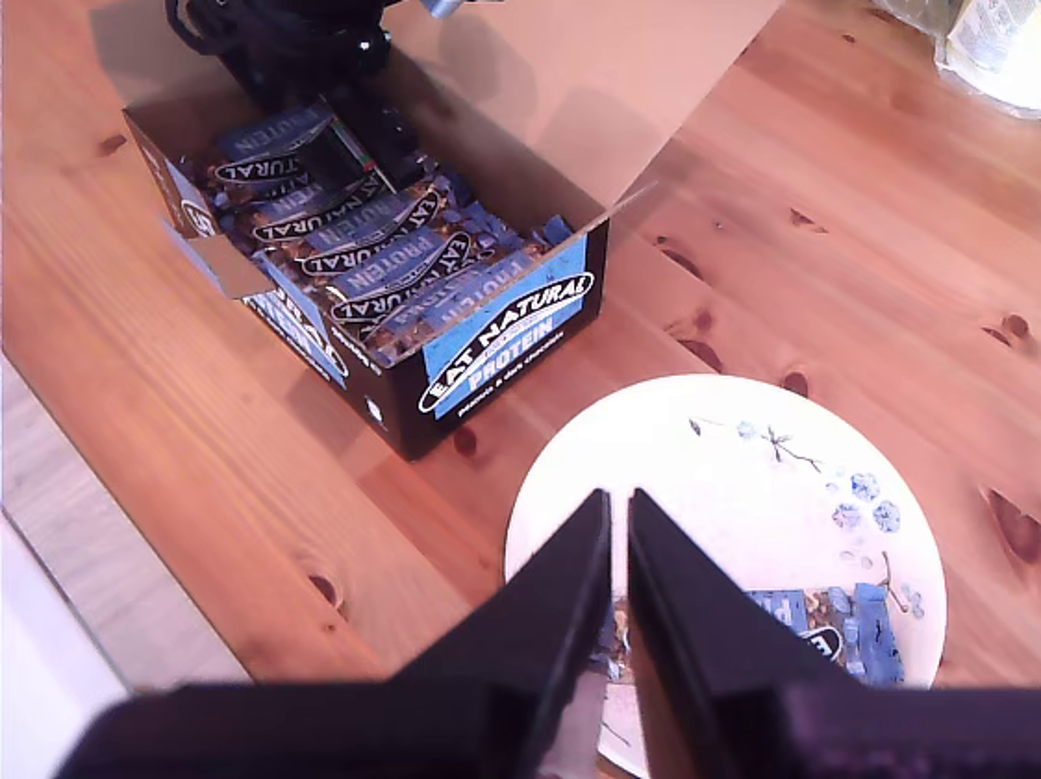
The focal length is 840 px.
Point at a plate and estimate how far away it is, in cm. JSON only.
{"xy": [771, 483], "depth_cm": 42.4}
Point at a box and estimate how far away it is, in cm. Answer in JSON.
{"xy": [549, 93], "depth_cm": 45.0}
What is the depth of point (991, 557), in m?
0.418
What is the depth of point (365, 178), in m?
0.521
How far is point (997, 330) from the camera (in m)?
0.507
